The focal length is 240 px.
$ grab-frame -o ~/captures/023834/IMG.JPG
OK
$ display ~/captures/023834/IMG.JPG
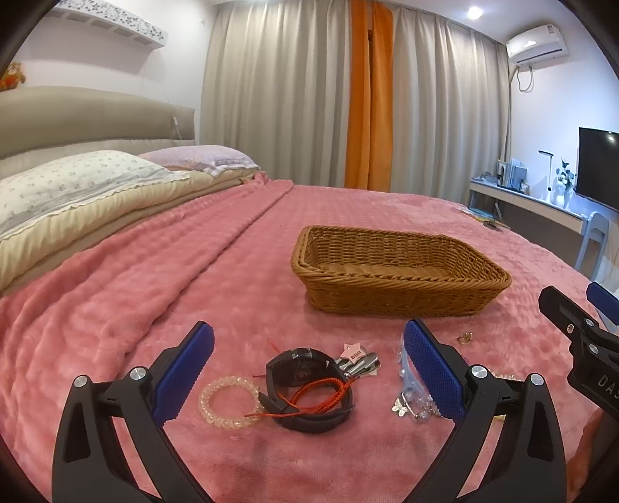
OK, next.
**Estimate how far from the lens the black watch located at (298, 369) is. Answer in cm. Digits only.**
16.9

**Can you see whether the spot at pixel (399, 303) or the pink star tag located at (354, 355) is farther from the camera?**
spot at pixel (399, 303)

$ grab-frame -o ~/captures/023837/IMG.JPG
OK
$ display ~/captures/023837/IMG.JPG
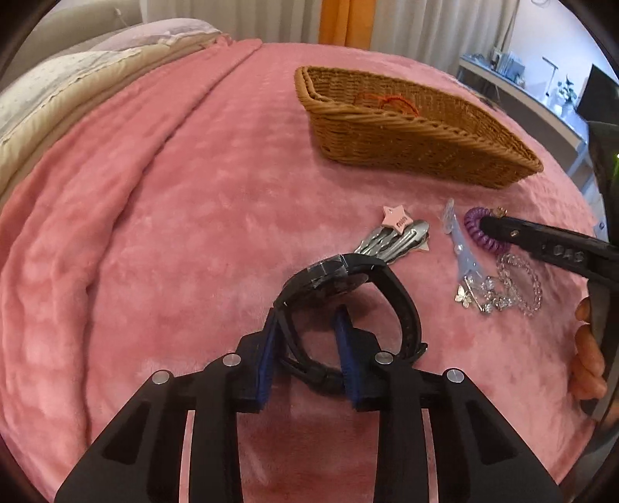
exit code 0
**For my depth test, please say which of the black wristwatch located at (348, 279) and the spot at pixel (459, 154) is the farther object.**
spot at pixel (459, 154)

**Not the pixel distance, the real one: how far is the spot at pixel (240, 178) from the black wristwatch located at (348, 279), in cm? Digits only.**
12.6

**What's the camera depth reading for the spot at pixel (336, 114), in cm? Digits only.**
13.6

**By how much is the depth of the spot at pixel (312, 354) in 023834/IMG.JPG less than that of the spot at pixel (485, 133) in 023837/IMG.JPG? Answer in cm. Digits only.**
7.1

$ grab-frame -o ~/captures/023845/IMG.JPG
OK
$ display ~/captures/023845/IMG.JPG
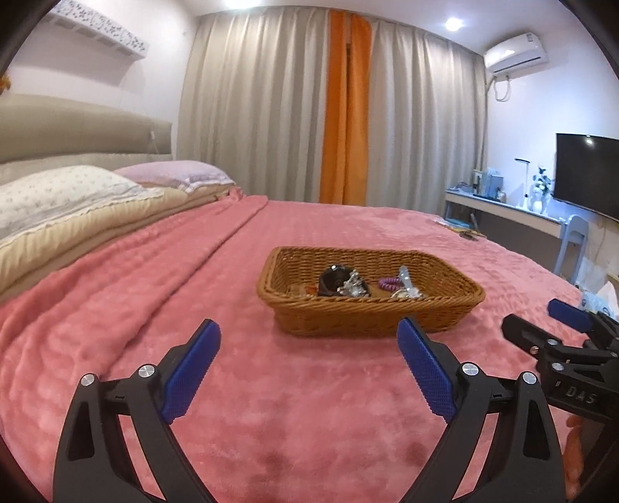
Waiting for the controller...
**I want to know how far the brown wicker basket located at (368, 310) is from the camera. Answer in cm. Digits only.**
22.4

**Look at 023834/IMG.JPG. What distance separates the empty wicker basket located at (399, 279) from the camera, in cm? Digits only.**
22.6

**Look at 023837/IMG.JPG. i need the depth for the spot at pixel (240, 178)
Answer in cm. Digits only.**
17.7

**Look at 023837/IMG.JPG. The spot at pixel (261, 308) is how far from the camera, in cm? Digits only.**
12.0

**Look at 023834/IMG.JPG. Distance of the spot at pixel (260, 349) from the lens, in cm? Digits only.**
21.1

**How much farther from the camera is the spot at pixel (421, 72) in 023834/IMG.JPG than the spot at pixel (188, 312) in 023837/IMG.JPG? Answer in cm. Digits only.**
142.9

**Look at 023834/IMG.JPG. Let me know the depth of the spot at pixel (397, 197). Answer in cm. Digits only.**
122.4

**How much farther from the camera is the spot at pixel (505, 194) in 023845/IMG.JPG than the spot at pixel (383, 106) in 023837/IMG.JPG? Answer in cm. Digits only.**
145.3

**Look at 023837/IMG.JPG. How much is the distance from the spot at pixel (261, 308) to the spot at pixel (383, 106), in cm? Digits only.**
22.9

